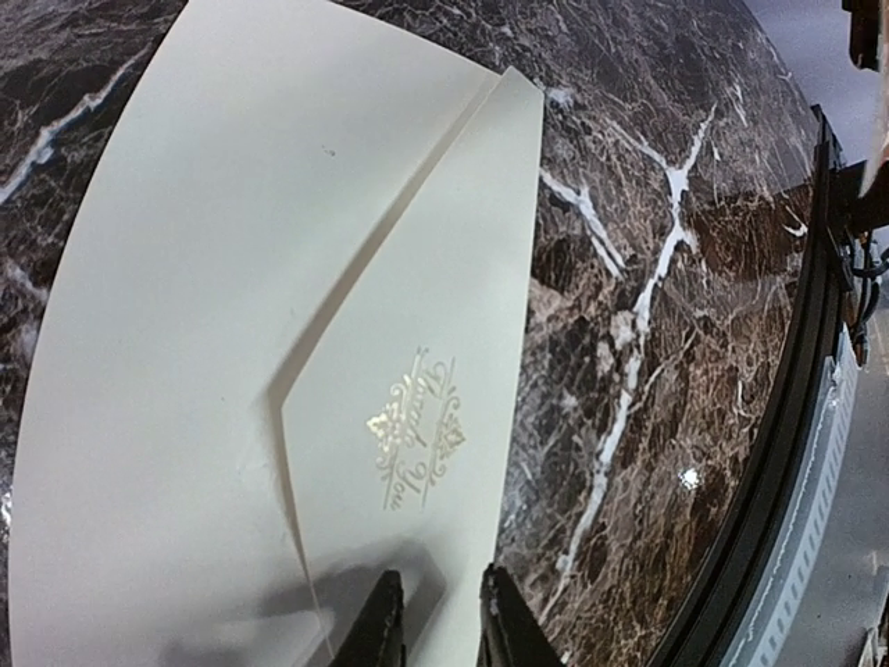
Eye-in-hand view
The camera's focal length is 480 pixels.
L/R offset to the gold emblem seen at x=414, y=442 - 0.7 centimetres left
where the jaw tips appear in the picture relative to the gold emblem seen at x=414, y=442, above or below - below
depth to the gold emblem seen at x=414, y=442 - 10.5 centimetres
